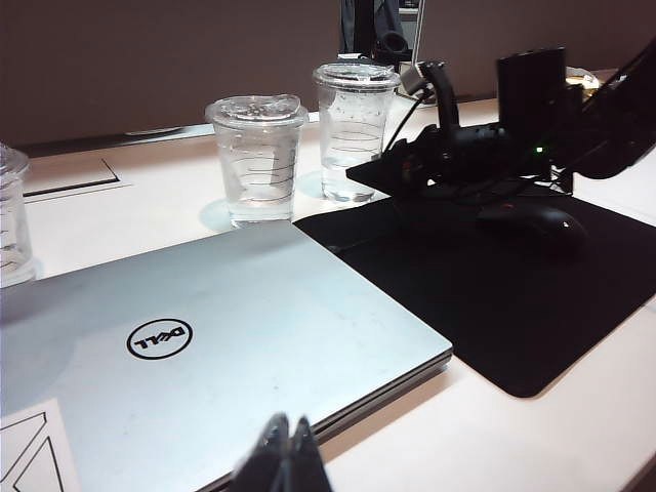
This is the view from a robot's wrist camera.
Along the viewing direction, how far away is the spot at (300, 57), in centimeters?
Estimated at 79.9 centimeters.
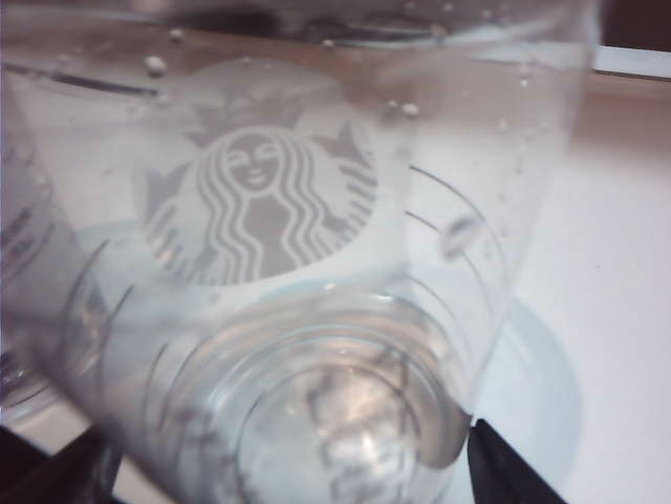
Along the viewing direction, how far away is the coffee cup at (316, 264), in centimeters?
Estimated at 21.5 centimeters.
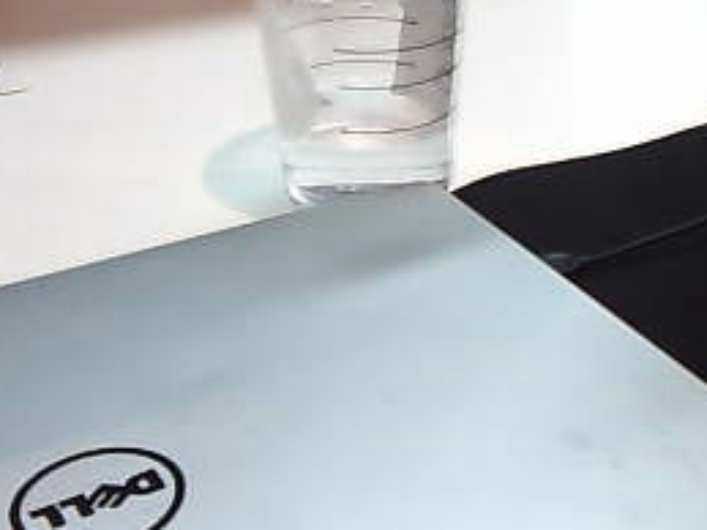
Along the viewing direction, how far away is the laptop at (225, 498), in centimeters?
Estimated at 32.5 centimeters.
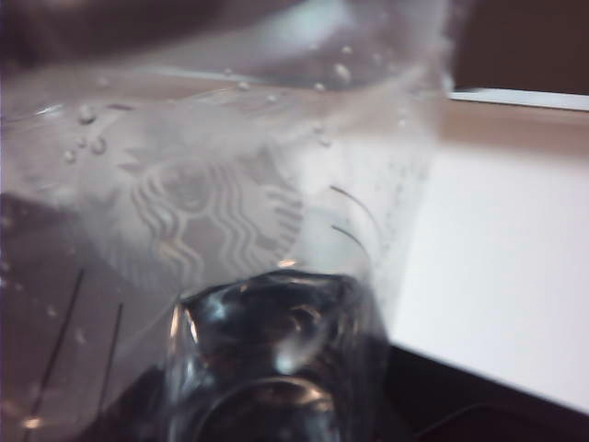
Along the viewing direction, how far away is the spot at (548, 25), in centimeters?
Estimated at 39.5 centimeters.
